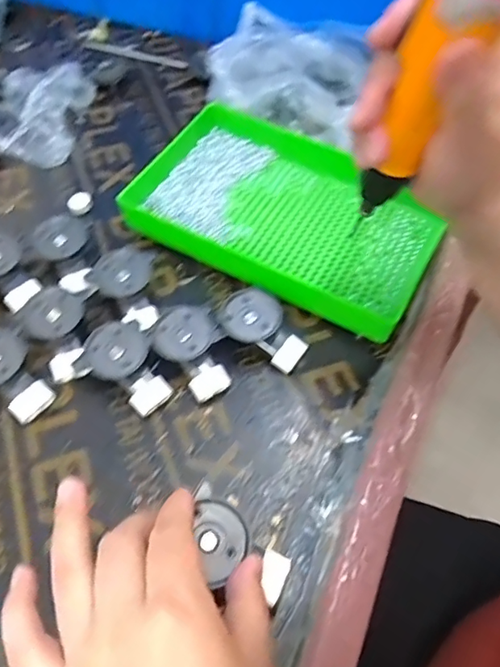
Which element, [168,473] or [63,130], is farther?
[63,130]

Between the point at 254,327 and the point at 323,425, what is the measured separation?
0.085m

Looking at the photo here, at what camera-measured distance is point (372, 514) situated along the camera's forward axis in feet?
1.079

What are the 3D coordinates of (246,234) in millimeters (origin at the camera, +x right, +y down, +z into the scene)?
(-3, -84, 448)

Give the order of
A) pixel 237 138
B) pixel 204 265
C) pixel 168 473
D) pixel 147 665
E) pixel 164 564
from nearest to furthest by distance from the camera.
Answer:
pixel 147 665 < pixel 164 564 < pixel 168 473 < pixel 204 265 < pixel 237 138

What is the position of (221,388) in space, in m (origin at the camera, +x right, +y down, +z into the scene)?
(-0.020, 0.039, 0.376)

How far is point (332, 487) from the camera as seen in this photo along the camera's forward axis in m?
0.346

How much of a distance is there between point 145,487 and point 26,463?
83 millimetres

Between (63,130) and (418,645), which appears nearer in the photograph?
(418,645)

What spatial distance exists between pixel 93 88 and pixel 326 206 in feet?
0.924

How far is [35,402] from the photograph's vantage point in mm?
367

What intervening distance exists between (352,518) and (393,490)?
3.2 cm

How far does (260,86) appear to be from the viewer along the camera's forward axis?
0.489 m

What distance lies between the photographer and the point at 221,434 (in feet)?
1.201

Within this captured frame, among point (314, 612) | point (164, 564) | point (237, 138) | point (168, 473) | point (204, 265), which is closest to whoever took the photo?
point (164, 564)

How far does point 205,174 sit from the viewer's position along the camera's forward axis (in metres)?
0.476

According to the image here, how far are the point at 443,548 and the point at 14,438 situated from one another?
40.7cm

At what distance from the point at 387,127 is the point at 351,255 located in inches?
6.18

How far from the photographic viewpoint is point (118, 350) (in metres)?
0.371

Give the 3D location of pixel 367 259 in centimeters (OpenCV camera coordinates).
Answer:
(9.6, -6.1, 43.2)

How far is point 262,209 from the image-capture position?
0.464 metres

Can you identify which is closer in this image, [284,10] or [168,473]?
[168,473]

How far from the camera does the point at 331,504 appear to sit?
1.115 feet
